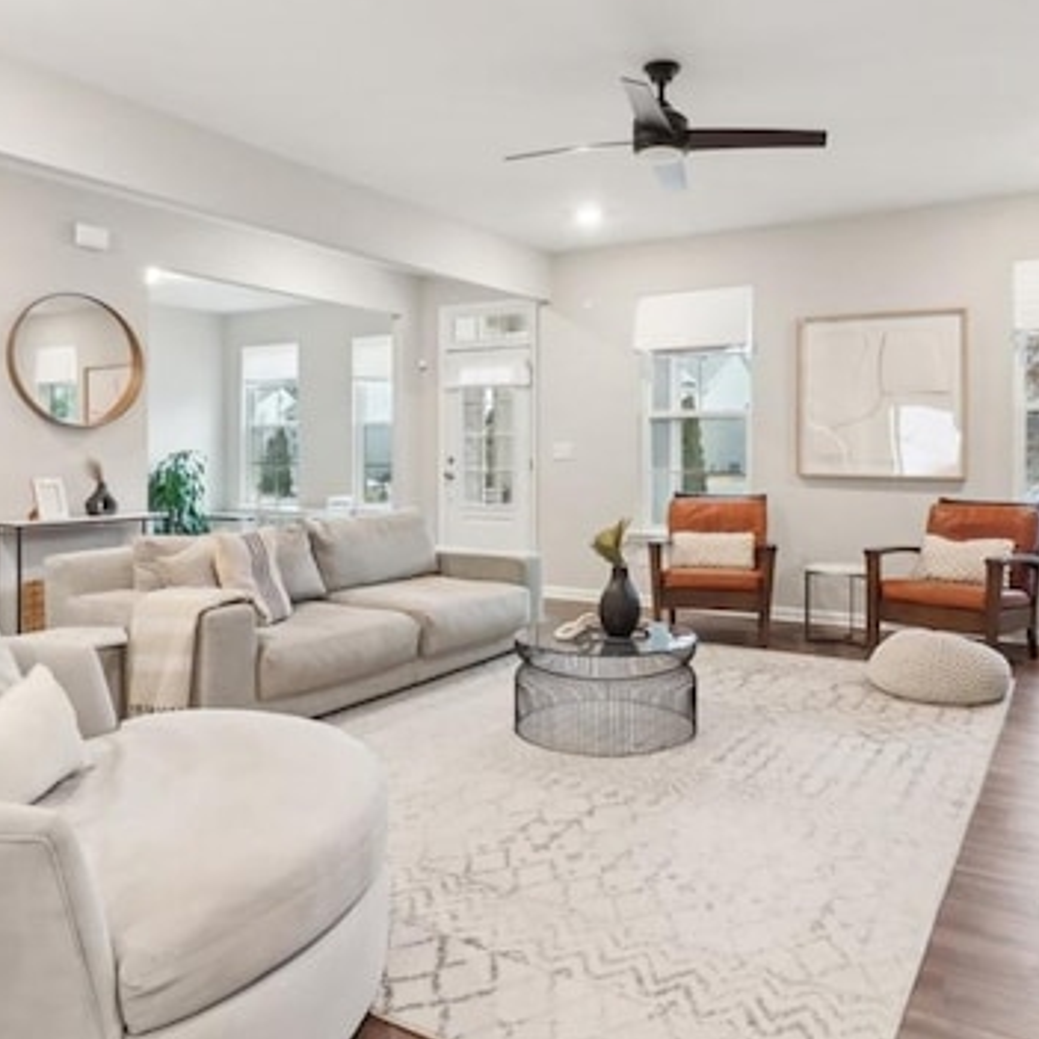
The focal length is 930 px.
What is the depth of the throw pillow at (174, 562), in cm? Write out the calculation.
Edges: (132, 563), (214, 560)
True size ≈ 34.1 cm
Size in pixels = sqrt((214 - 132)^2 + (563 - 560)^2) = 82 px
Depth = focal length * true size / size in pixels = 930 * 34.1 / 82 = 386.7 cm
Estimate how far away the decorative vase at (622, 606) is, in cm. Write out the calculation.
Edges: (619, 565), (619, 639)
True size ≈ 30.6 cm
Size in pixels = 639 - 565 = 74 px
Depth = focal length * true size / size in pixels = 930 * 30.6 / 74 = 384.6 cm
